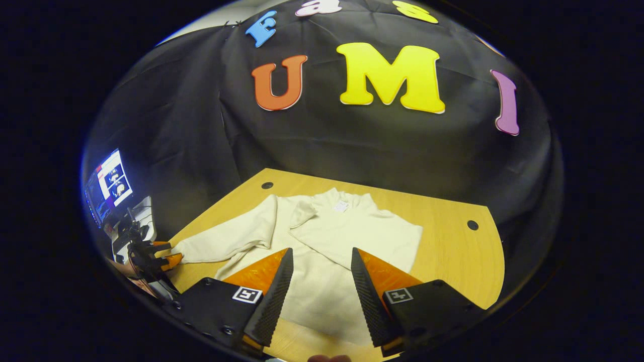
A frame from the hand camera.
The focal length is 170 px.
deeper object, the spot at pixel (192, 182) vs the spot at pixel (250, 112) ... The spot at pixel (192, 182).
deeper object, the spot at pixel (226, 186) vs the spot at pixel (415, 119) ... The spot at pixel (226, 186).
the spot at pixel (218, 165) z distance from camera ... 0.86 meters.
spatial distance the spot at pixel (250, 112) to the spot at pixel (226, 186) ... 0.57 meters.
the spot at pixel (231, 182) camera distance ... 0.97 meters.
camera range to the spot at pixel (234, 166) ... 0.95 meters.
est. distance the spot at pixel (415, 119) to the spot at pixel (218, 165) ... 1.06 meters.
